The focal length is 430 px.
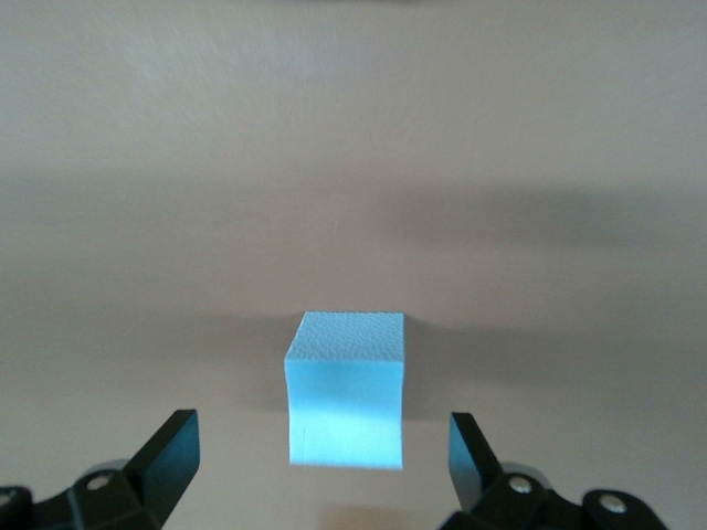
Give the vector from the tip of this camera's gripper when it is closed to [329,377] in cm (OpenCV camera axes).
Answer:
(-0.2, -0.7, 4.0)

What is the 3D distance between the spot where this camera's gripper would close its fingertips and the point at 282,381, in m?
0.12

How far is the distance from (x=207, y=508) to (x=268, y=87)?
298mm

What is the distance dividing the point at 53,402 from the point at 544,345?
0.33m

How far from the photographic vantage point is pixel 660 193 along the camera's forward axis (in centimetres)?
22.4

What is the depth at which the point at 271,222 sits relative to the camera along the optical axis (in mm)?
246

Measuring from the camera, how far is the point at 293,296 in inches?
10.20

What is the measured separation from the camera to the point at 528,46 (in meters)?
0.21

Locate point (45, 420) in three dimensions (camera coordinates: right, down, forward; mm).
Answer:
(-222, 110, 303)

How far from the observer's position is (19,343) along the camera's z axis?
0.935ft

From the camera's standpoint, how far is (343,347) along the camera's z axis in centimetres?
21.7

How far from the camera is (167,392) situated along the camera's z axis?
11.32 inches

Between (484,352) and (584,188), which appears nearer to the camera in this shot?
(584,188)

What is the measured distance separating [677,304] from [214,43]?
292 millimetres

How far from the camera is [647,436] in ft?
0.88

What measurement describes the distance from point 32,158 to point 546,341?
32.0 cm

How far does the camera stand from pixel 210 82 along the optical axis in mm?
225

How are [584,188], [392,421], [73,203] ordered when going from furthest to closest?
[73,203]
[584,188]
[392,421]

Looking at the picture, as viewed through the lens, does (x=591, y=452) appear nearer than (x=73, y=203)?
No

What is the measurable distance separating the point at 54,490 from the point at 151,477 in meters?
0.29

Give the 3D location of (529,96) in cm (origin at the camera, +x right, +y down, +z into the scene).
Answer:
(8.8, -8.6, 21.5)

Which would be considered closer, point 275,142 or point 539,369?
point 275,142

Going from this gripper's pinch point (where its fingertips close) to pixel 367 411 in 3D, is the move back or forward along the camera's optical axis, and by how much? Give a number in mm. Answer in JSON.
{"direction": "forward", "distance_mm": 42}

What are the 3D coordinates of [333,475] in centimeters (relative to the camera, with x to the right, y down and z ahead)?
(-1.6, 14.6, 29.8)

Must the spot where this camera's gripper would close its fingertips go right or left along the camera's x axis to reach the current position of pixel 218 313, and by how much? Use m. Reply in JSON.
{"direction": "left", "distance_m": 0.075}

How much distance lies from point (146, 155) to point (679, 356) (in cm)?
33.1

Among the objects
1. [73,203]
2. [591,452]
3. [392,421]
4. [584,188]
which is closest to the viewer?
[392,421]
